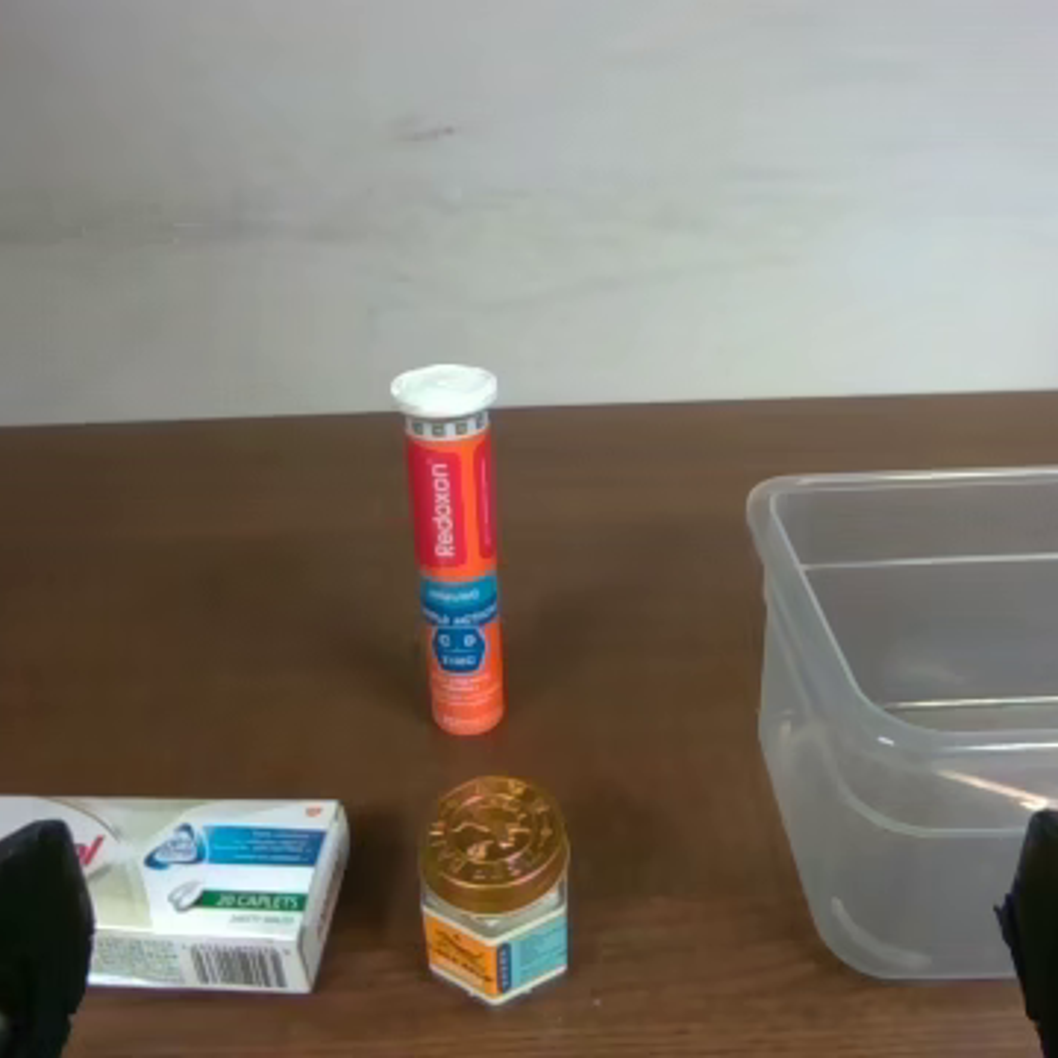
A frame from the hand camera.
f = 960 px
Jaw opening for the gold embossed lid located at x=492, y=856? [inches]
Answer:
1.5 inches.
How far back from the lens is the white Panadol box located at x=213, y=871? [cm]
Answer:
26.7 centimeters.
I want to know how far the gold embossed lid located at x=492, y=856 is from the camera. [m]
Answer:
0.245 meters.
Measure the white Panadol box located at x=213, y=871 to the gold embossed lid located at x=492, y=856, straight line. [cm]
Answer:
8.4 centimeters.
